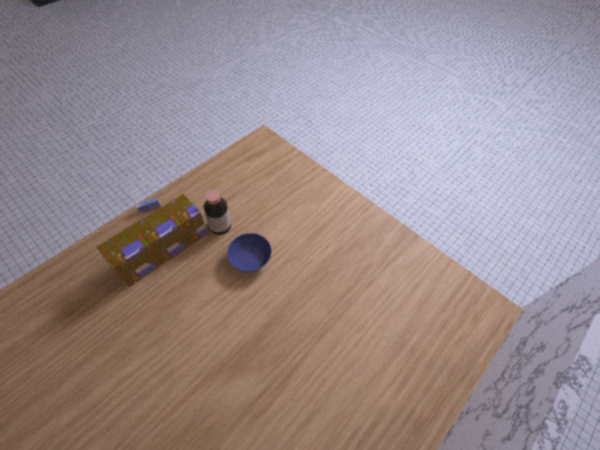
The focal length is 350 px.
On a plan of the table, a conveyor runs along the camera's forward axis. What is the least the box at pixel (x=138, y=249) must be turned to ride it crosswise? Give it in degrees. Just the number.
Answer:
44
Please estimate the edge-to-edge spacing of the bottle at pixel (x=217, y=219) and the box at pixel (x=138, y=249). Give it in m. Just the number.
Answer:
0.01
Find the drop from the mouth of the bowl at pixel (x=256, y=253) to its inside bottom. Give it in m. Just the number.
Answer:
0.03
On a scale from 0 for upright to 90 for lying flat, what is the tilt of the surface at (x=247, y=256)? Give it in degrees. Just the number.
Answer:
90
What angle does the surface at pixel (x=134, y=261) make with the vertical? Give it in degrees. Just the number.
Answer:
1
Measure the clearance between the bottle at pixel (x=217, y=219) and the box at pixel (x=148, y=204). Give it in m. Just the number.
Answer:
0.14
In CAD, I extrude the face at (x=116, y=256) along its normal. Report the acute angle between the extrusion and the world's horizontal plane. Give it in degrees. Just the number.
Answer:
89
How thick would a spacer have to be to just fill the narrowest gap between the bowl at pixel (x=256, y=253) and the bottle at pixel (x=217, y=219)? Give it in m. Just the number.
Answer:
0.04
